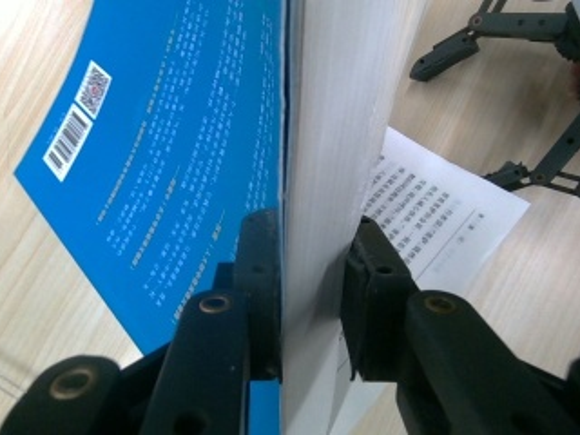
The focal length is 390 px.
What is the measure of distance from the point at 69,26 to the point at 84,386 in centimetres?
30.8

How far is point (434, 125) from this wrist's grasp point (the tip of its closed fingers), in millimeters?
204

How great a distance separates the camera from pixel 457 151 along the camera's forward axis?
0.278 m

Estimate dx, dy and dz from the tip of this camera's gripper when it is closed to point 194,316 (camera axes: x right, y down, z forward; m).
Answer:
(-0.020, 0.009, -0.047)

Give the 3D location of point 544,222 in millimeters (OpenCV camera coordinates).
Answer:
(172, 3, 275)

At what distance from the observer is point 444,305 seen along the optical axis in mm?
73

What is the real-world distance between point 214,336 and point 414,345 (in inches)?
1.34

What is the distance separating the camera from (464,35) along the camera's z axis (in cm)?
24.6

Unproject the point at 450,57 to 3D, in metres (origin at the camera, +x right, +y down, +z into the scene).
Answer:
(0.102, -0.103, 0.256)

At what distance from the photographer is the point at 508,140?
28.0 cm

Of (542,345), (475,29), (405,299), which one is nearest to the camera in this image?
(405,299)

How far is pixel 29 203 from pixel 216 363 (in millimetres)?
273

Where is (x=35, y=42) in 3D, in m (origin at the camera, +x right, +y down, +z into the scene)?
(-0.186, -0.128, 0.276)

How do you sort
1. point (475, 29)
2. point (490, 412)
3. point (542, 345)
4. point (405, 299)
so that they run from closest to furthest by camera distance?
point (490, 412) < point (405, 299) < point (475, 29) < point (542, 345)

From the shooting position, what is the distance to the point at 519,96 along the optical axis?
28.2 centimetres

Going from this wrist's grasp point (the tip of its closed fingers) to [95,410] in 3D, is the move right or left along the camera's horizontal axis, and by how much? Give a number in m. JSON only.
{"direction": "left", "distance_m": 0.028}

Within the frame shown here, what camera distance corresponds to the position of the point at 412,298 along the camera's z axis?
74mm

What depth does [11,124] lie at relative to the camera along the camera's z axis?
0.270 meters

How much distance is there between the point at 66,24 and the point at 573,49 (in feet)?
1.066

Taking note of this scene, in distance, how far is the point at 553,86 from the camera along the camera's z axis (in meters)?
0.284

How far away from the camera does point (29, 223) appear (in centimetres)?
26.4

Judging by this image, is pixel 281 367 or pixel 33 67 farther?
pixel 33 67

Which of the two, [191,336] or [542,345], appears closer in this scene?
[191,336]

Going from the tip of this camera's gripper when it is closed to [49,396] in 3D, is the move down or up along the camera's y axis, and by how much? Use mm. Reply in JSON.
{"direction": "down", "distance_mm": 17}

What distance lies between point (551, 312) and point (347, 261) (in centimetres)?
24.6

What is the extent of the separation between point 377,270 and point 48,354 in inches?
10.47

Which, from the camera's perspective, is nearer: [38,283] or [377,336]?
[377,336]
